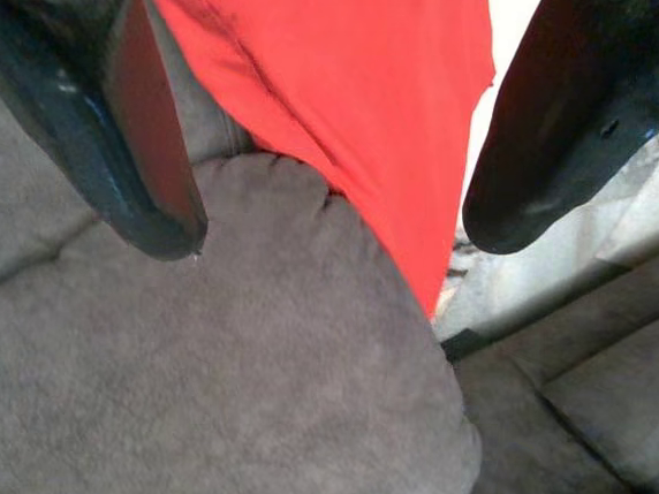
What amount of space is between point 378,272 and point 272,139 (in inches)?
3.66

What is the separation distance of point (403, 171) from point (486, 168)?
212 millimetres

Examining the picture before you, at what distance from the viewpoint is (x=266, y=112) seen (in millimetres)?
242

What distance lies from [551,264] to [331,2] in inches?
36.09

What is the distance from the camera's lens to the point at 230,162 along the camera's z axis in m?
0.246

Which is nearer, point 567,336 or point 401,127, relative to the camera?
point 401,127

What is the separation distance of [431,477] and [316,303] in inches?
4.69

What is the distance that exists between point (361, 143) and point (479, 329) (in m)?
0.866

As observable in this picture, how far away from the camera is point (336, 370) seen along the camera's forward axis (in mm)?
211

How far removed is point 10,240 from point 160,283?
0.104 m

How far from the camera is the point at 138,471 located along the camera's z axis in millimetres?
198

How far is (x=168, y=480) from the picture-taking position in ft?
0.654

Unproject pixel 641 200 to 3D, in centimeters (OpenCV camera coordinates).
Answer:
(66.4, -9.8, 98.4)

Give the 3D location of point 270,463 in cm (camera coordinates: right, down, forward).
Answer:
(-2.7, 10.0, 20.6)

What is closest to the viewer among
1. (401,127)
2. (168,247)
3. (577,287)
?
(168,247)

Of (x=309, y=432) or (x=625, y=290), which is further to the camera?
(x=625, y=290)

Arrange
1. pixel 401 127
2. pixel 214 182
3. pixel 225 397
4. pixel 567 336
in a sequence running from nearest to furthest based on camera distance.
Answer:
pixel 225 397
pixel 214 182
pixel 401 127
pixel 567 336

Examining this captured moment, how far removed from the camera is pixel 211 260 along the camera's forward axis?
210 millimetres

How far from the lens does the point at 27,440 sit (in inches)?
7.74

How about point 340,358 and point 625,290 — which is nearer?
point 340,358

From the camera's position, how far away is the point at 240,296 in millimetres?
205

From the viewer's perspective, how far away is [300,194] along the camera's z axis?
234 millimetres

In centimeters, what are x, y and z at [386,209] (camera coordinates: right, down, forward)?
(3.6, -2.4, 28.8)
